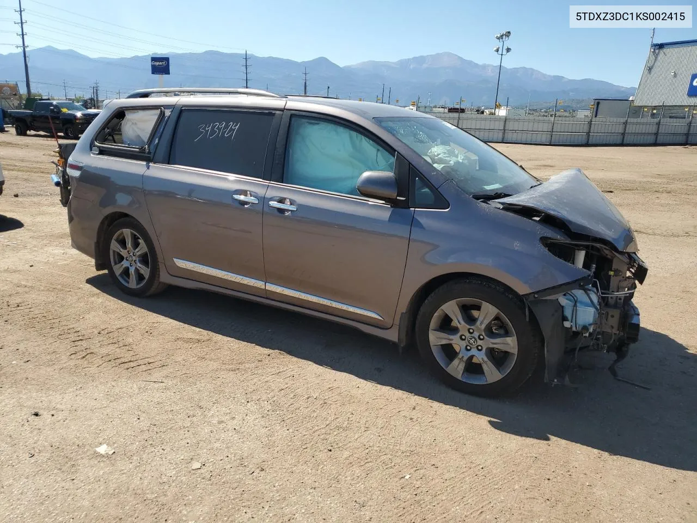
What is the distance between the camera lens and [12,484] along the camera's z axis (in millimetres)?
2615

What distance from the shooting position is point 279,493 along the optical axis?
261 cm

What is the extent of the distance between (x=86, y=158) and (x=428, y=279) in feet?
12.2

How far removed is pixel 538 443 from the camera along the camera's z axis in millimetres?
3098

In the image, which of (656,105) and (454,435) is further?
(656,105)

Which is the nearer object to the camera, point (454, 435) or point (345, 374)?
point (454, 435)

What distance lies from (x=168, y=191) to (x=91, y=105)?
5339 cm

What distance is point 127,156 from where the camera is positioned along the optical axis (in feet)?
16.4

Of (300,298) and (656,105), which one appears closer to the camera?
(300,298)

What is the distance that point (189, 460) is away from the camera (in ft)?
9.30

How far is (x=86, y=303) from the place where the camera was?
16.4ft

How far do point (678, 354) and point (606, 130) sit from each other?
34.2m

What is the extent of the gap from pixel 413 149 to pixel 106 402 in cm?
260

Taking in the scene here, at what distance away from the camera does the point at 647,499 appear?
104 inches

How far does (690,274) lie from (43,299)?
22.9 feet

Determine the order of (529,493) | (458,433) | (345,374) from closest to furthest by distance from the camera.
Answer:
(529,493)
(458,433)
(345,374)

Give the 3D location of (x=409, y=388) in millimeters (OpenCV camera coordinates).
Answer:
(418, 864, 3680)

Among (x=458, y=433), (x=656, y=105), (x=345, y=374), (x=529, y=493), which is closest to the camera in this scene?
(x=529, y=493)

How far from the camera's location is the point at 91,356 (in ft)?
13.0

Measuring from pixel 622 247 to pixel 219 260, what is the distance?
9.79 ft

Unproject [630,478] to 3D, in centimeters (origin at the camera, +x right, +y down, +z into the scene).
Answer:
(147, 113, 281)

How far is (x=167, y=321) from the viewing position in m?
4.68

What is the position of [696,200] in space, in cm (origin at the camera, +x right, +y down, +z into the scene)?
(744, -130, 1152)
